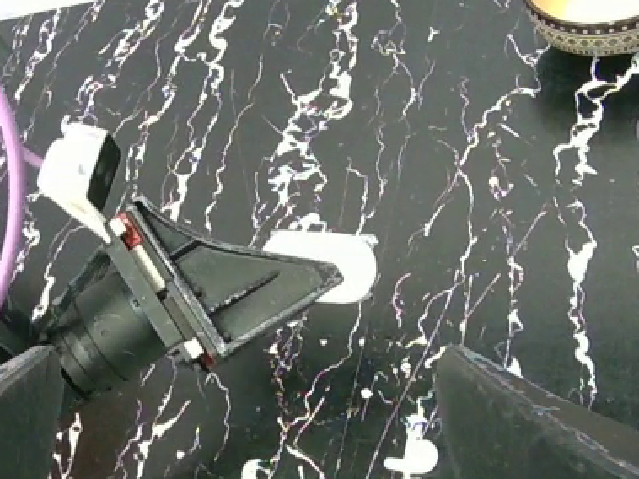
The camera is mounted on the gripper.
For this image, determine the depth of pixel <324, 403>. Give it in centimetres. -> 42.8 centimetres
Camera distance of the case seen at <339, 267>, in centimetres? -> 40.6 centimetres
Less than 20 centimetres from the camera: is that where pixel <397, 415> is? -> no
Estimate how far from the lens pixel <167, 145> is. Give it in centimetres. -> 61.3 centimetres
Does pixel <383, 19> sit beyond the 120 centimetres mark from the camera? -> no
